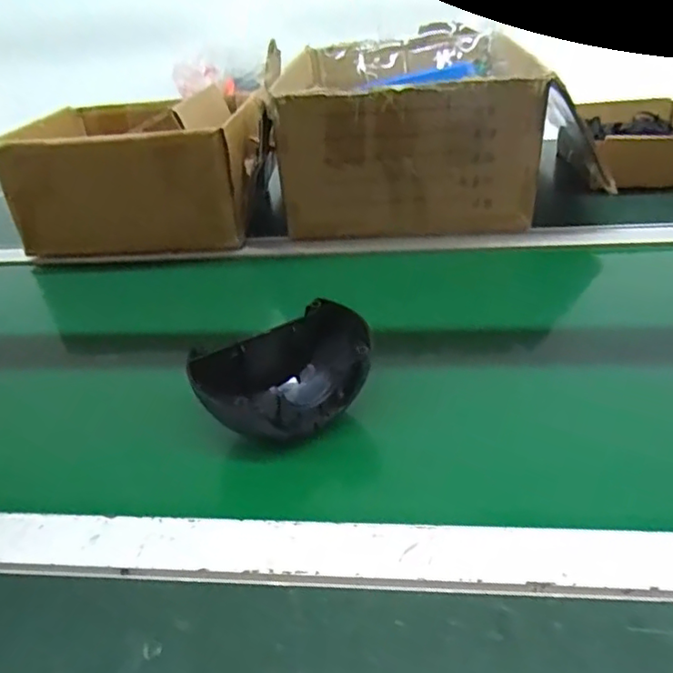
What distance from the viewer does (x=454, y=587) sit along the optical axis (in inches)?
13.90

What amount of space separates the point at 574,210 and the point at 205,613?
74.1 cm

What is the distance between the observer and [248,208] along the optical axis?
0.778 m

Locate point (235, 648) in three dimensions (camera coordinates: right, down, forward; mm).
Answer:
(-54, 165, 331)

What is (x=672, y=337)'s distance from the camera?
0.534 m

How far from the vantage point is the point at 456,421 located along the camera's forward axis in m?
0.551

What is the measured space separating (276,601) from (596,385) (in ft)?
1.140

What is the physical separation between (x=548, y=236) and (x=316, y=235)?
27.7 cm

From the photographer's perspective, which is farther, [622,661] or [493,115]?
[493,115]

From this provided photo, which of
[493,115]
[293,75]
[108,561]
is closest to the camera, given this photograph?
[108,561]

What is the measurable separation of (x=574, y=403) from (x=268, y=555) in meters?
0.318

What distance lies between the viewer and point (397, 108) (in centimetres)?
68.2

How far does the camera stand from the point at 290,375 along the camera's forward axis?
0.514 m

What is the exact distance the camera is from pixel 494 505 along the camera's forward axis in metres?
0.566

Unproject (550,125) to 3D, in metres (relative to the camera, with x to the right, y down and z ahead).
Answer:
(0.330, -0.325, 0.966)

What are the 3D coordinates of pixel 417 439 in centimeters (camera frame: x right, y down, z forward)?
(7.0, 8.9, 54.2)

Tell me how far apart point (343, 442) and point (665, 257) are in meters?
0.591

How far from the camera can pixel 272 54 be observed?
0.749 m

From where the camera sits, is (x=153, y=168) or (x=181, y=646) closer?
(x=181, y=646)

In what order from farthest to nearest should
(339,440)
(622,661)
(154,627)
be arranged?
(339,440) > (154,627) > (622,661)

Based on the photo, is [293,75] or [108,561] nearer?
[108,561]

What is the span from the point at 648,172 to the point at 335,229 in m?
0.403

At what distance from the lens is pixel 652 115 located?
3.028 feet
